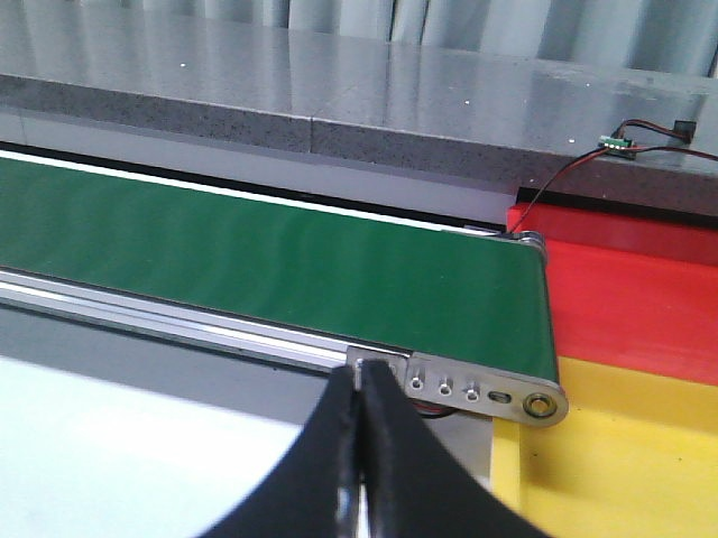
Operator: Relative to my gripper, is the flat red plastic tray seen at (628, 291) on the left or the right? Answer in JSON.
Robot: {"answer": "right"}
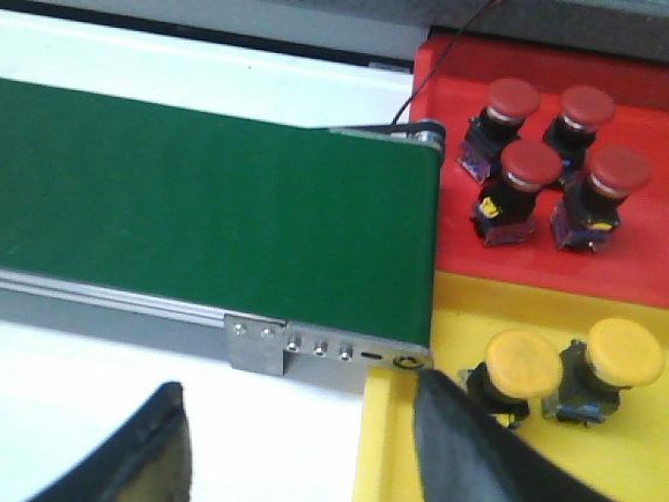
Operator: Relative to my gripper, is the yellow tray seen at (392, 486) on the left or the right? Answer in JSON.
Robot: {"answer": "right"}
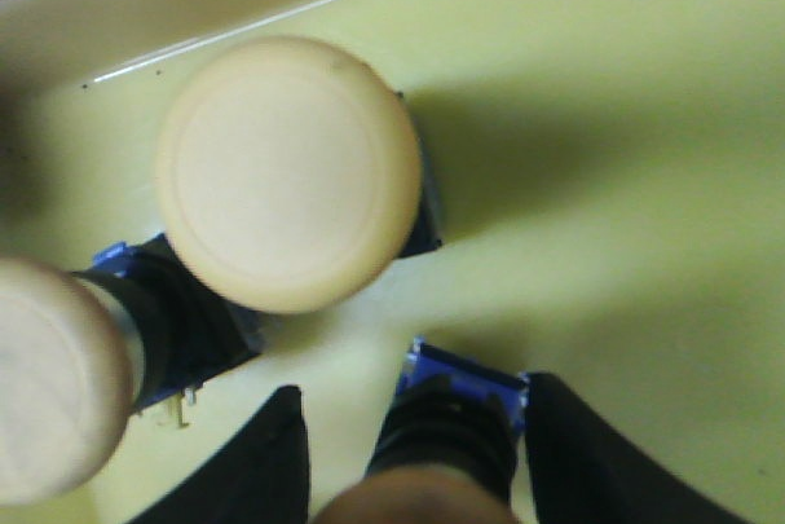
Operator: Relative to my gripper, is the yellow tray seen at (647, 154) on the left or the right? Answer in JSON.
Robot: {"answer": "right"}
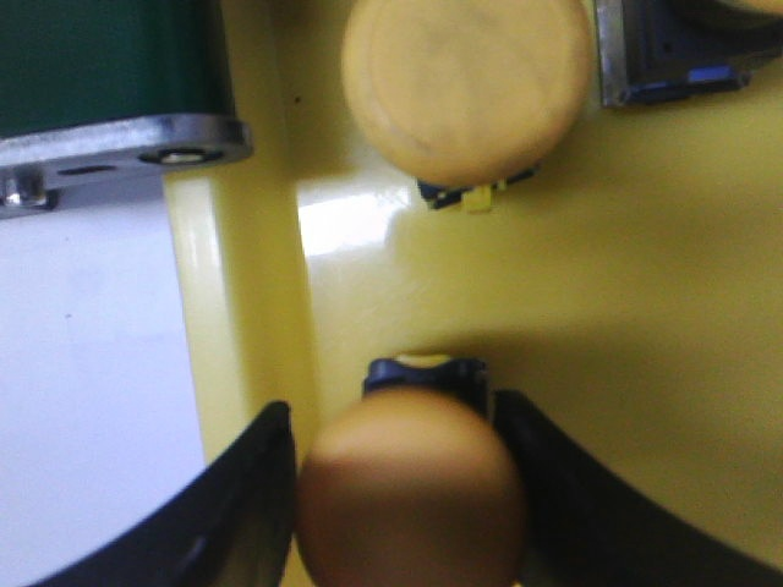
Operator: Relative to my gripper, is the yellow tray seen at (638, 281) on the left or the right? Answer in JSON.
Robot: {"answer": "right"}
